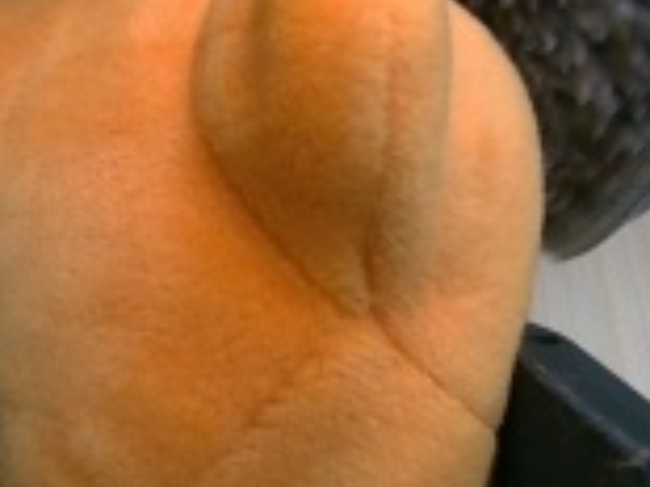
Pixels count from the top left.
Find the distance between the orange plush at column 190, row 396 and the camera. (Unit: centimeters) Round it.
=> 7 centimeters
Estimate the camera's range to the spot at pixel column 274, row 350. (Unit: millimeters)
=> 75 millimeters
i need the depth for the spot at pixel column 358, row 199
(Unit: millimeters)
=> 75 millimeters
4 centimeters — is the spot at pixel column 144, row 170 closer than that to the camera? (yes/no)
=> no
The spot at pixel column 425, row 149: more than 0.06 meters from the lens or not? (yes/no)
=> yes
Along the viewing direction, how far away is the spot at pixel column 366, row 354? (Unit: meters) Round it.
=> 0.08 meters
